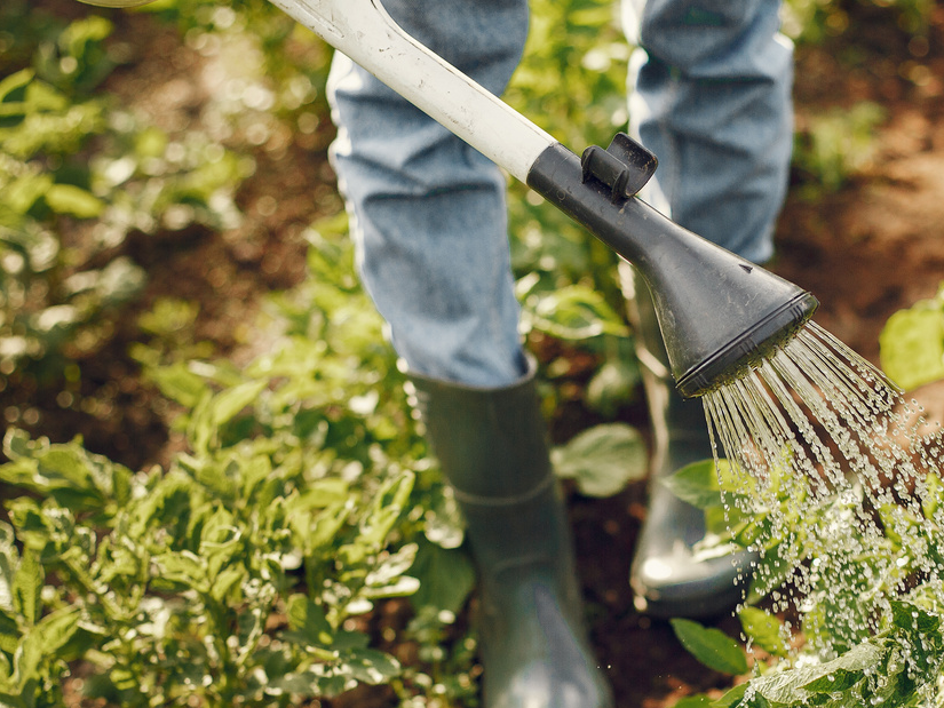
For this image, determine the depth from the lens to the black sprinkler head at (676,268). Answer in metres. 0.767 m
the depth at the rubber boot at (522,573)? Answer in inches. 44.4 in
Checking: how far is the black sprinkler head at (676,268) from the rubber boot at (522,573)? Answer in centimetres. 44.3 cm
